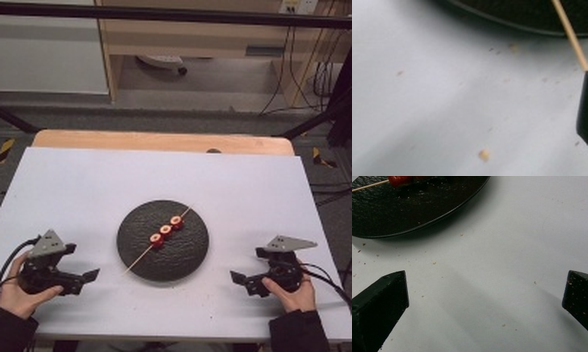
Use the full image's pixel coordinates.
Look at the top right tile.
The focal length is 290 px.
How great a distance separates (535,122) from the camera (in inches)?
6.23

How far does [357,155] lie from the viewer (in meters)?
0.129

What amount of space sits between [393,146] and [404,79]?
38 mm

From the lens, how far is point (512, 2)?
0.183m

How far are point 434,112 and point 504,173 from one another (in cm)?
4.5

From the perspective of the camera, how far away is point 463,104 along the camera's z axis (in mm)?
154

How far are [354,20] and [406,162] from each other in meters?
0.093

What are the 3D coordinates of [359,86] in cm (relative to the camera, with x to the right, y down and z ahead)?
(-5.9, -0.1, 14.6)

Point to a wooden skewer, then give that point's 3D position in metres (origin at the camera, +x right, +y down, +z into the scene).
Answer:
(560, 12), at (0.053, -0.045, 0.176)

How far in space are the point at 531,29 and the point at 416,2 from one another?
0.255 feet

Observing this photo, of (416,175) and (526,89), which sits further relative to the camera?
(526,89)

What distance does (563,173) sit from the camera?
0.483 ft

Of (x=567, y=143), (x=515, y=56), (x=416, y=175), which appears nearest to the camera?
(x=416, y=175)

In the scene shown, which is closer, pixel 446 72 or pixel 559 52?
pixel 446 72

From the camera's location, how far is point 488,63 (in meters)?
0.171

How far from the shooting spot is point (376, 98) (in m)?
0.145

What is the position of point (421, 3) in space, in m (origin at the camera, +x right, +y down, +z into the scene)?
(-0.033, -0.057, 0.185)

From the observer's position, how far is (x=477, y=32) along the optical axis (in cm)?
18.2
